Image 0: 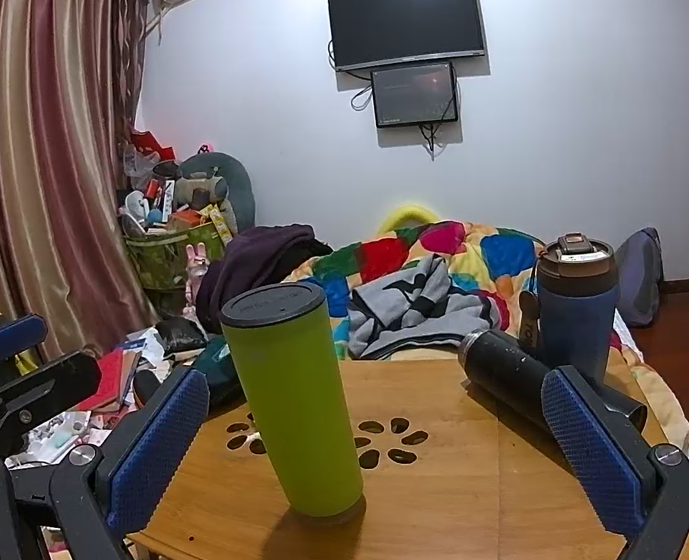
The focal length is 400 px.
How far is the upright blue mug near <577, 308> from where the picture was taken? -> 0.31 m.
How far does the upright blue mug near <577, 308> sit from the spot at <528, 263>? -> 0.69 m.
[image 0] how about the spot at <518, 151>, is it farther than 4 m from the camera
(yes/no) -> No.
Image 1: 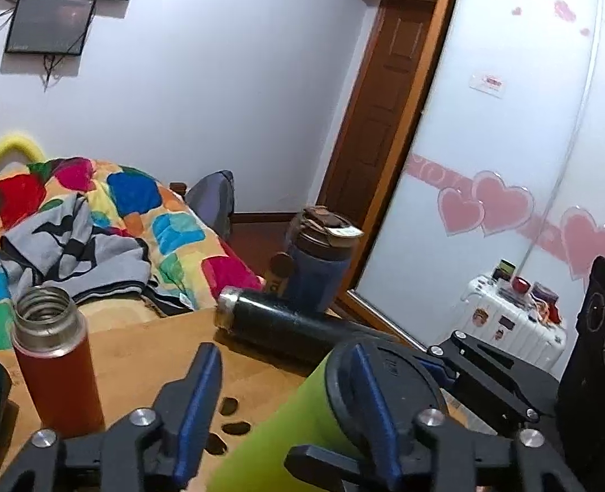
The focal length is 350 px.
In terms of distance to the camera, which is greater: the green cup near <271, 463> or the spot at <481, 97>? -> The spot at <481, 97>.
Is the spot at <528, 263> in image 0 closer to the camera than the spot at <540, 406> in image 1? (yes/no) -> No.
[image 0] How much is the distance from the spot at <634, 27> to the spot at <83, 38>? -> 3.01 m.
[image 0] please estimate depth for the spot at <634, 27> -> 1.29 m.
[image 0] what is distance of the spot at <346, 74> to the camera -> 1.84 m.
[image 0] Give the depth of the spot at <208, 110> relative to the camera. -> 2.11 m.
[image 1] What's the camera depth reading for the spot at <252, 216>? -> 2.57 m.
